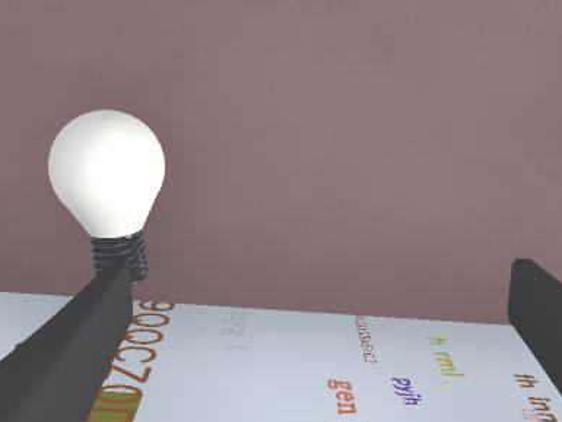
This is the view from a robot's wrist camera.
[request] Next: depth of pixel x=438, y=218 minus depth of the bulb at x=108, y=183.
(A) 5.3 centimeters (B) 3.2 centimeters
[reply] B
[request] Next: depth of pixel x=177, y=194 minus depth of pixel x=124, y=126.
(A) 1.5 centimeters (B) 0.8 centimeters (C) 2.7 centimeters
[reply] C
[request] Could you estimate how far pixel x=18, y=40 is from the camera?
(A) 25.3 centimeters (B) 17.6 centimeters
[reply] B
